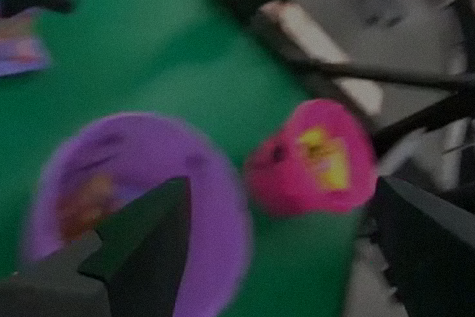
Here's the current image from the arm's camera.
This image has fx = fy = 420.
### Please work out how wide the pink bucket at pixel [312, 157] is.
Approximately 178 mm.

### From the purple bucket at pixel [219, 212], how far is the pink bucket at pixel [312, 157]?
Approximately 176 mm.

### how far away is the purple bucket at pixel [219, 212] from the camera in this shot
Approximately 397 mm.

